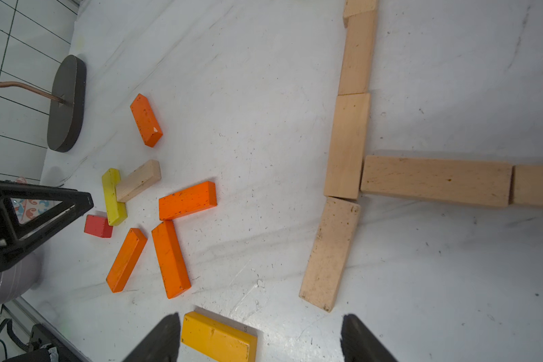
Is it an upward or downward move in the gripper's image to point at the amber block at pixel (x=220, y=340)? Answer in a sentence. To face the amber block at pixel (x=220, y=340) head-on, the arm should shift in its camera frame down.
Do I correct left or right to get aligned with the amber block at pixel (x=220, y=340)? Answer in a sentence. For alignment with the amber block at pixel (x=220, y=340), the direction of travel is left.
